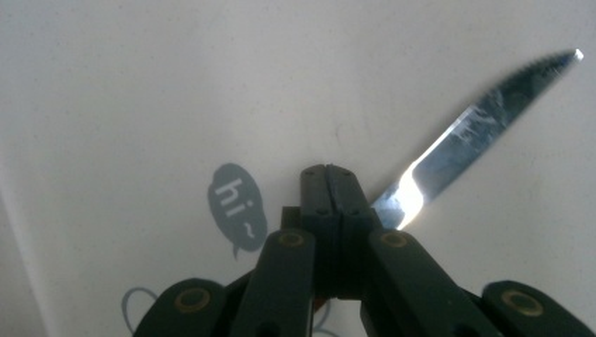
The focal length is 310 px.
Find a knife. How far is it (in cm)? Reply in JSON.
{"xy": [480, 122], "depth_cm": 11.2}
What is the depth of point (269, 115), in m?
0.11
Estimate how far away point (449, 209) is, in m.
0.11
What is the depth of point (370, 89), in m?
0.11
